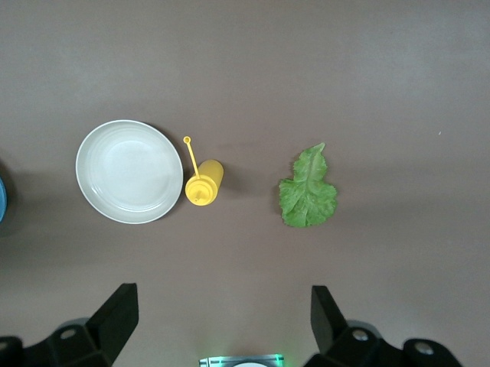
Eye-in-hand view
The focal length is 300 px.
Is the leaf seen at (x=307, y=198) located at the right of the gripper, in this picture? Yes.
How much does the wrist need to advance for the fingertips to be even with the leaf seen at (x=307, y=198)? Still 40.9 centimetres.
